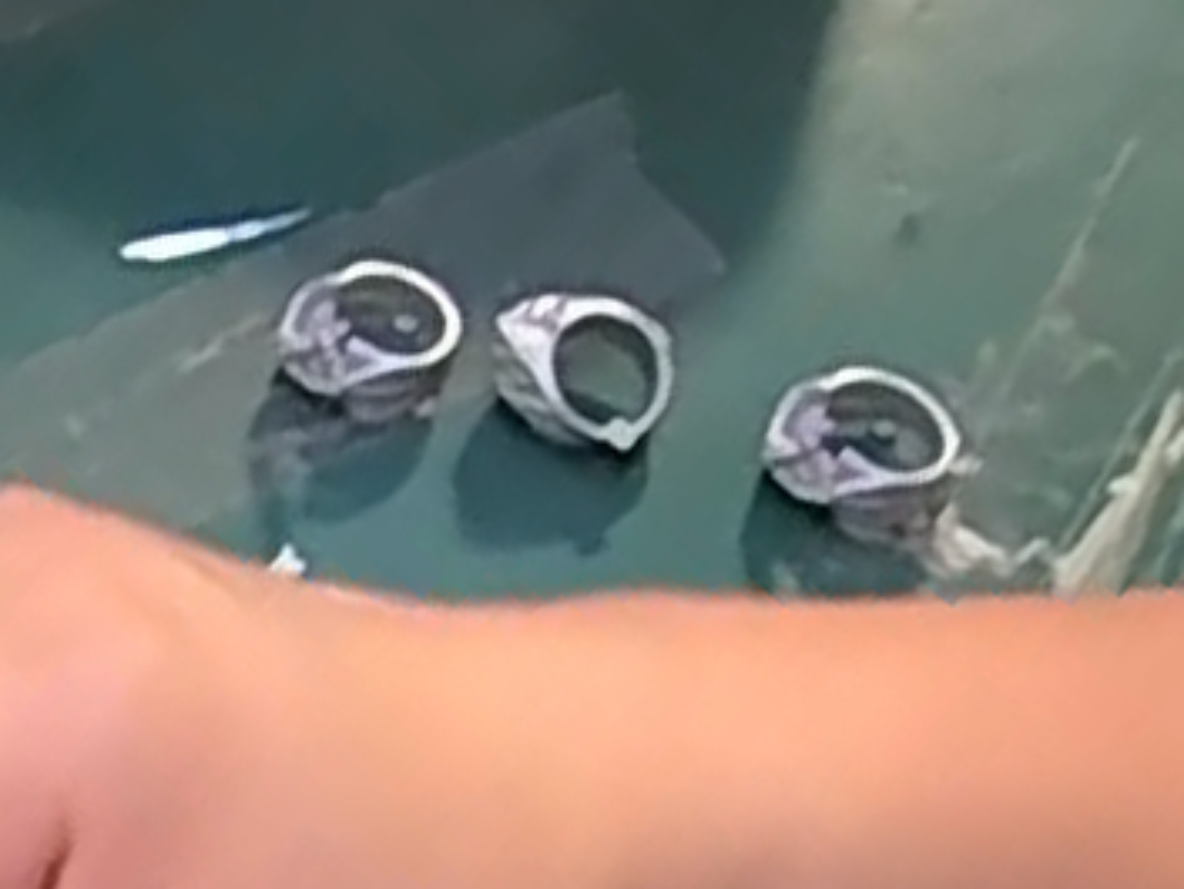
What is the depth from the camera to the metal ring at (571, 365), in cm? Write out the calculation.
Edges: (492, 375), (675, 375)
Physical span across the view ≈ 2.9 cm
Apparent span = 675 - 492 = 183 px
Focal length ≈ 2490 px
Depth = focal length * physical span / apparent span = 2490 * 2.9 / 183 = 39.5 cm
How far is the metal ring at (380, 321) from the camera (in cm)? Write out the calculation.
Edges: (274, 332), (464, 332)
Physical span across the view ≈ 3.1 cm
Apparent span = 464 - 274 = 190 px
Depth = focal length * physical span / apparent span = 2490 * 3.1 / 190 = 40.6 cm
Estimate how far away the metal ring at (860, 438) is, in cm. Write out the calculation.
Edges: (762, 439), (962, 439)
Physical span across the view ≈ 3.2 cm
Apparent span = 962 - 762 = 200 px
Depth = focal length * physical span / apparent span = 2490 * 3.2 / 200 = 39.8 cm
